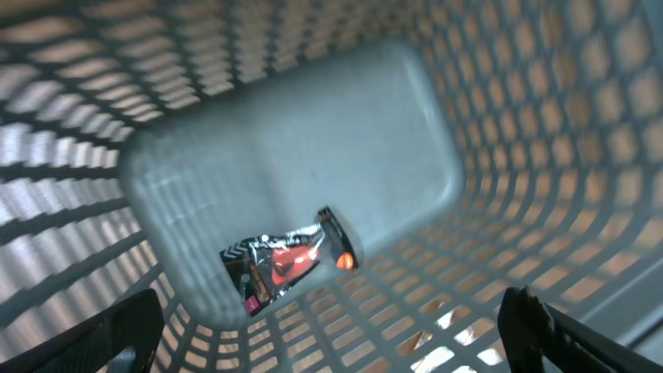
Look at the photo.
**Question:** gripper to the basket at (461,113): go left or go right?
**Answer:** right

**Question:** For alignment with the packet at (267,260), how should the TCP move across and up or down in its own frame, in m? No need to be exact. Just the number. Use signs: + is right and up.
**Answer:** -0.07, -0.15

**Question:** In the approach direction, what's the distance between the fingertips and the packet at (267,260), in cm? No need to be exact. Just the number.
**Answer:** 21

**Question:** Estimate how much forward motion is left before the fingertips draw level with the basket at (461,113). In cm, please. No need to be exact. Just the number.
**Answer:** 31

